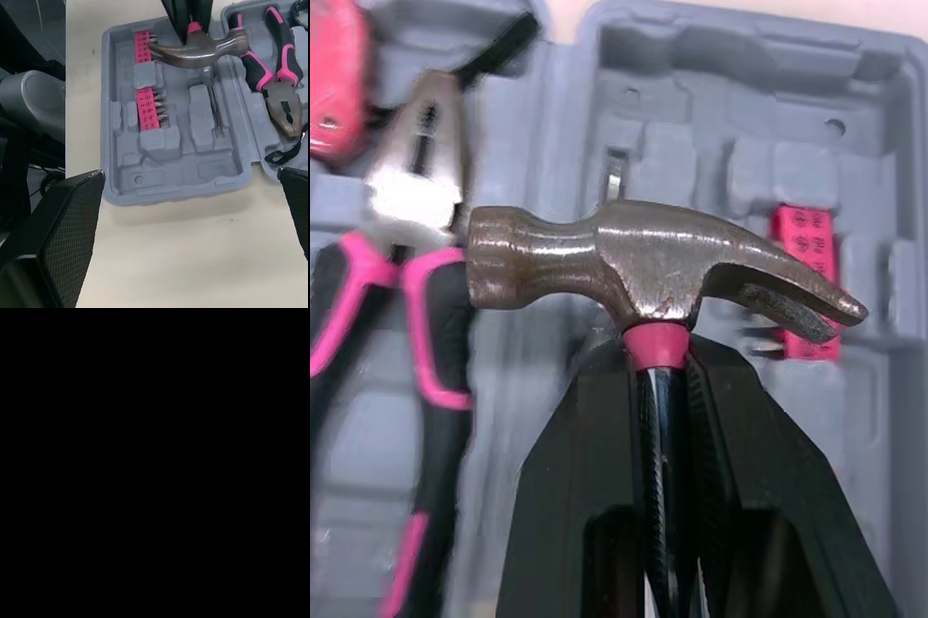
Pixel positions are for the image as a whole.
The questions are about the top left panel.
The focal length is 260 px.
<question>How far back from the lens is pixel column 98, row 154, in centimeters? Reply in plain English.</question>
<answer>23.9 centimeters from the camera.</answer>
<question>Estimate the camera's range to pixel column 151, row 163. [centimeters] Reply in plain English.</question>
<answer>The depth is 21.8 centimeters.</answer>
<question>Work out how far pixel column 201, row 238 is from the camera's viewpoint. [centimeters] Reply in plain English.</question>
<answer>I'd say 19.1 centimeters.</answer>
<question>How far would I have to move to get from pixel column 201, row 238 to pixel column 288, row 198 in a straight line, in centimeters? Reply in plain English.</question>
<answer>Looks like 11.0 centimeters.</answer>
<question>camera to pixel column 174, row 74 distance pls
[centimeters] Reply in plain English.</question>
<answer>25.1 centimeters from the camera.</answer>
<question>In this picture, how far from the camera is pixel column 148, row 105, in centimeters? Reply in plain English.</question>
<answer>That's 23.5 centimeters.</answer>
